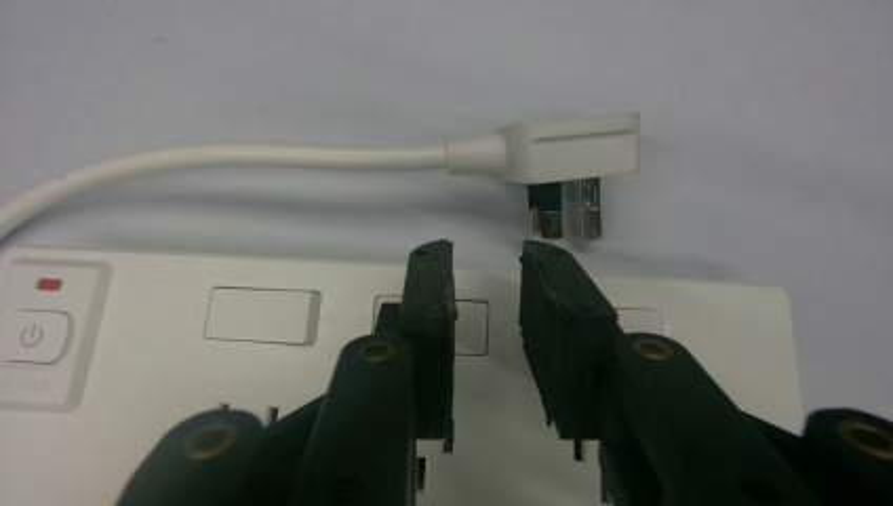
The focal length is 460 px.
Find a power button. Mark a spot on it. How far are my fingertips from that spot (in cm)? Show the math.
Where the fingertips would meet: at (481, 279), depth ≈ 11.2 cm
Power button: at (34, 332), depth ≈ 11.9 cm
Forward = object depth - fingertip depth = 11.9 - 11.2 = 0.7 cm
Right of the fingertips ≈ -11.7 cm
Down from the fingertips ≈ 1.4 cm
Total distance = √(forward² + right² + down²) = √(0.7² + (-11.7)² + 1.4²) = 11.8 cm
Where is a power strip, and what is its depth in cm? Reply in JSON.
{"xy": [150, 336], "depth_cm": 11.9}
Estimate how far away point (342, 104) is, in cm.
16.2
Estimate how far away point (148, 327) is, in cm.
12.0
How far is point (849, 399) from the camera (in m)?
0.132
